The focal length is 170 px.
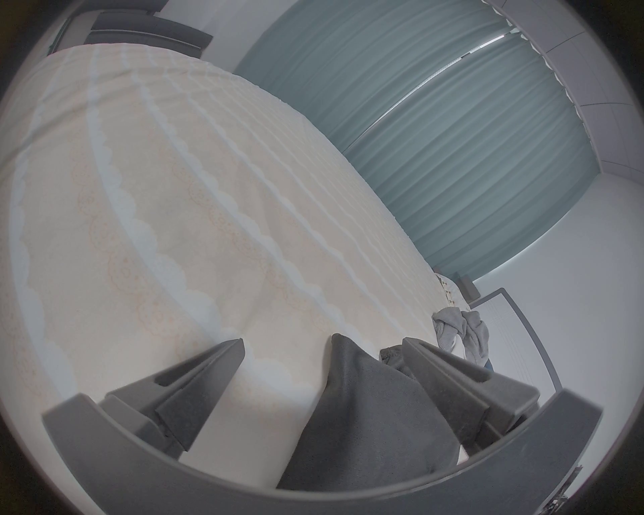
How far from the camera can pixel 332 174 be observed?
1.488 feet

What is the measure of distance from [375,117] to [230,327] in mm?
1595

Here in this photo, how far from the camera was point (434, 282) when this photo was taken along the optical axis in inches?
34.82

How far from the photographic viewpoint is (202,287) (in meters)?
0.087

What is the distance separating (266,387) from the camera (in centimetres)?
8.1

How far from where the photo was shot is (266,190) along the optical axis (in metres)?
0.182

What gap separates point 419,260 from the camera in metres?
0.856

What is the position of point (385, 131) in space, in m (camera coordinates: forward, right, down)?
(1.125, 0.502, -0.985)

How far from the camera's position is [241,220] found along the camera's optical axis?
0.446 ft

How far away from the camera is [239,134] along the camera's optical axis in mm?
209

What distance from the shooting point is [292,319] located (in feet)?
0.396

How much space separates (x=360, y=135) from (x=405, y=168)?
443 millimetres

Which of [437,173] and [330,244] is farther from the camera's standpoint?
[437,173]

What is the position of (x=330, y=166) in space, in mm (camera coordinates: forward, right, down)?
(508, 31, -290)

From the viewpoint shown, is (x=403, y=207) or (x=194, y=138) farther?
(x=403, y=207)

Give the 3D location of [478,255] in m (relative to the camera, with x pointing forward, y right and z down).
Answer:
(1.257, 1.441, -0.025)

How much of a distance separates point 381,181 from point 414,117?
1.920ft

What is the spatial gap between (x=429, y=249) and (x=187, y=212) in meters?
1.681

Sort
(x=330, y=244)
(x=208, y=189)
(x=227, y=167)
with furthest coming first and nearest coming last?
(x=330, y=244) → (x=227, y=167) → (x=208, y=189)

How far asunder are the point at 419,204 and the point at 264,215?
1.467 meters

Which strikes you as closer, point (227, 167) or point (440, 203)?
point (227, 167)

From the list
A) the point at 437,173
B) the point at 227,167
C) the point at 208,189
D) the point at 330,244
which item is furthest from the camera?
the point at 437,173
